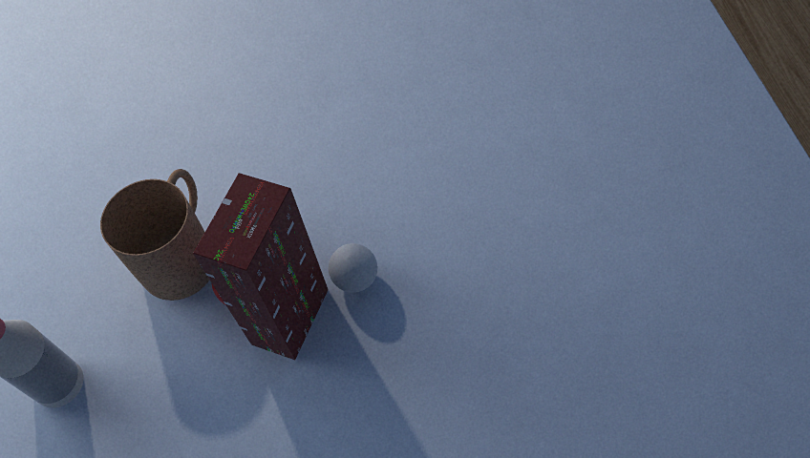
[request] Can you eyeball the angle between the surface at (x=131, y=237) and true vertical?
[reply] approx. 1°
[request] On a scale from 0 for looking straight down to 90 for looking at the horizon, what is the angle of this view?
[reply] approx. 30°
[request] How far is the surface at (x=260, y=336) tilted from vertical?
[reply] approx. 0°
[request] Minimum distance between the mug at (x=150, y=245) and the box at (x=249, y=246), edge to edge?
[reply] approx. 8.4 cm
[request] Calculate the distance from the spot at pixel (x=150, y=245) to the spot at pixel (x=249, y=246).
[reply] approx. 31.6 cm
